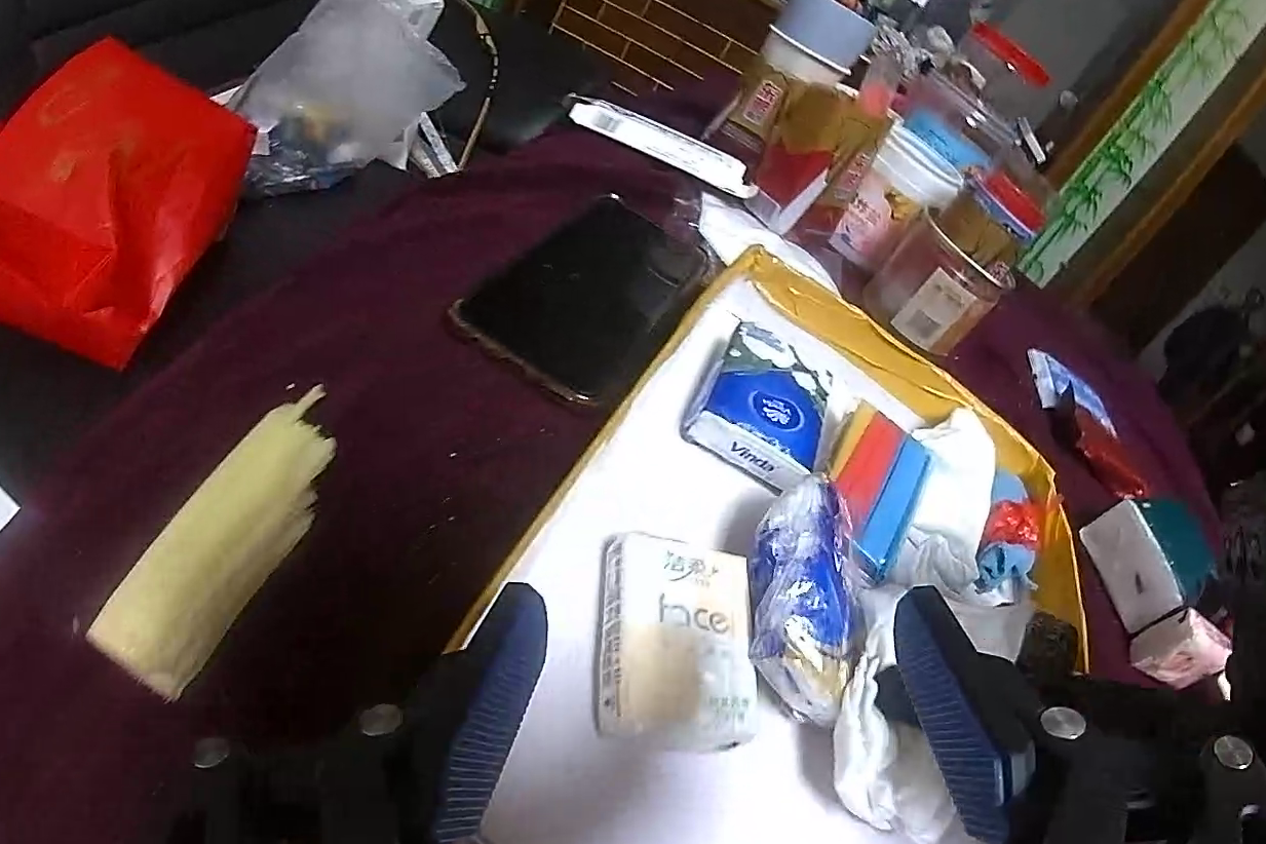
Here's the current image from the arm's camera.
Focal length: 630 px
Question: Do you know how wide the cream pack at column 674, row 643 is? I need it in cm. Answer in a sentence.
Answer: The cream pack at column 674, row 643 is approximately 4.8 centimetres in width.

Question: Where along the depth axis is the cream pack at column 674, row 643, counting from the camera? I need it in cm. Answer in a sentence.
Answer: The distance from the camera to the cream pack at column 674, row 643 is 17.7 centimetres.

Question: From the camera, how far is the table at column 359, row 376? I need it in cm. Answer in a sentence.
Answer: The range from the camera to the table at column 359, row 376 is 19.8 centimetres.

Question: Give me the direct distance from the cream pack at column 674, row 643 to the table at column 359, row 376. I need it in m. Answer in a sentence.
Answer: The real-world distance between the cream pack at column 674, row 643 and the table at column 359, row 376 is approximately 0.142 metres.

